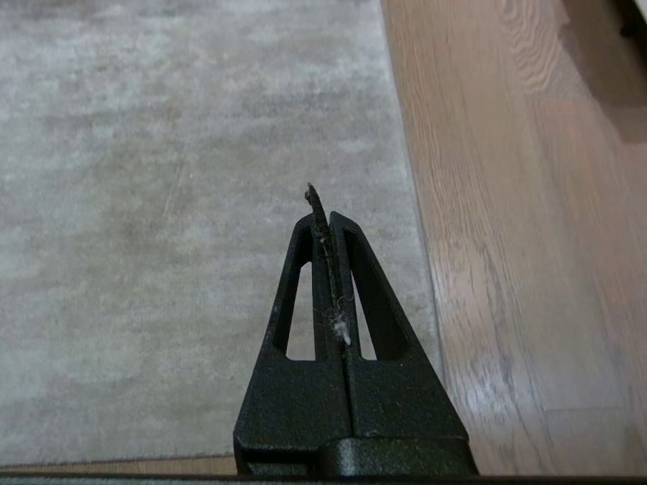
Comparing the point at column 157, row 105 and the point at column 94, row 339, the more distant object is the point at column 157, row 105.
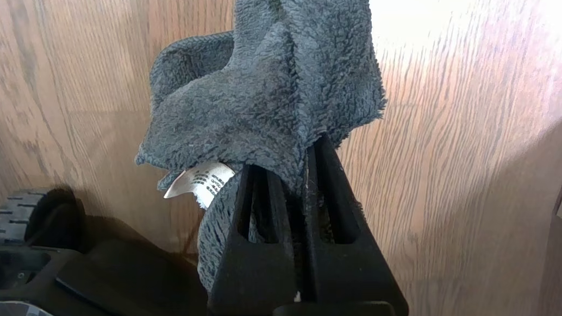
Comparing the point at column 445, row 113 and the point at column 178, row 23, the more distant object is the point at column 445, row 113.
